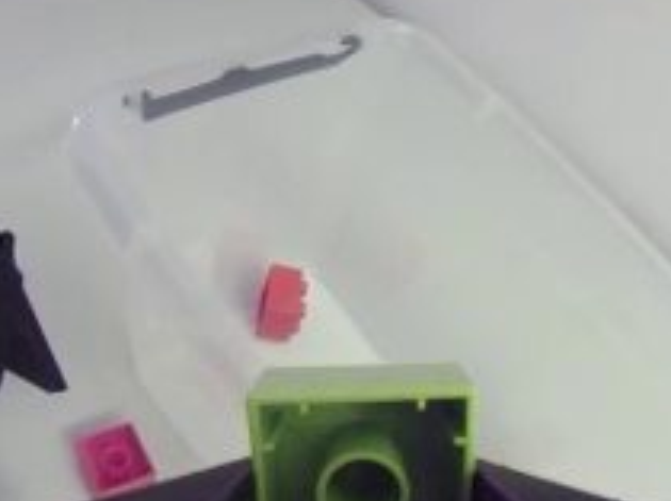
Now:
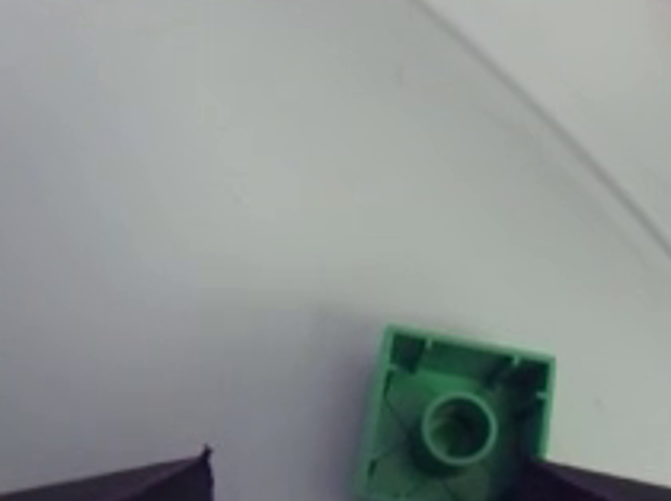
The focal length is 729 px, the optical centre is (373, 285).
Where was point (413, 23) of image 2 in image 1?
[173, 452]
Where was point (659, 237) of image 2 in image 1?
out of view
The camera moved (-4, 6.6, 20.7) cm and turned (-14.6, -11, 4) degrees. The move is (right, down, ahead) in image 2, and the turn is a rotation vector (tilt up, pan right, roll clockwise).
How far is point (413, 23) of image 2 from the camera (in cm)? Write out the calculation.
Match in image 1: (173, 452)
Lens distortion: too large to triangulate
Depth by eye ≈ 18.6 cm
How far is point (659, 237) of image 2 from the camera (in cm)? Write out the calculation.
Match in image 1: out of view, so can't triangulate
Depth by eye ≈ 16.7 cm
